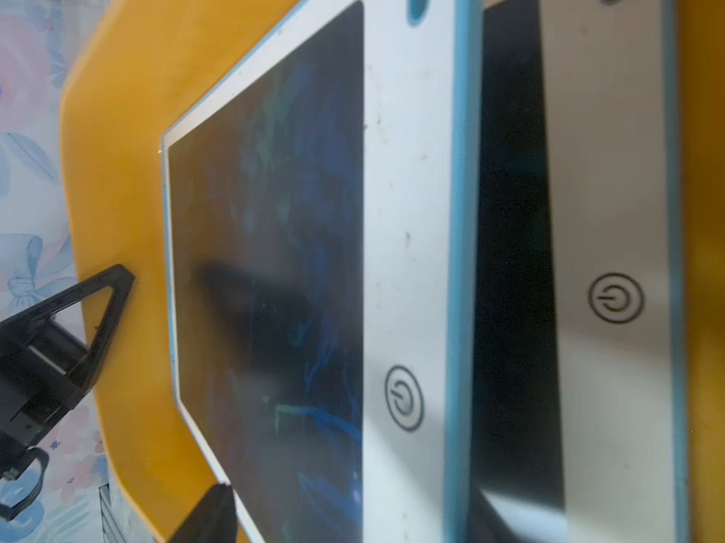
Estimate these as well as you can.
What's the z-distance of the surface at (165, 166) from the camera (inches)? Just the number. 11.1
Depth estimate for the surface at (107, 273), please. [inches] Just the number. 10.9
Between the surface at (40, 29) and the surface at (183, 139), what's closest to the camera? surface at (183, 139)
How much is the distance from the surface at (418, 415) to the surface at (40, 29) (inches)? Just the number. 31.3
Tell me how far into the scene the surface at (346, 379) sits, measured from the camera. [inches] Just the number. 4.1
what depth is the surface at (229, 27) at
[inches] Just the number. 7.2
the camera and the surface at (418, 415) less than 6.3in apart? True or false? True.
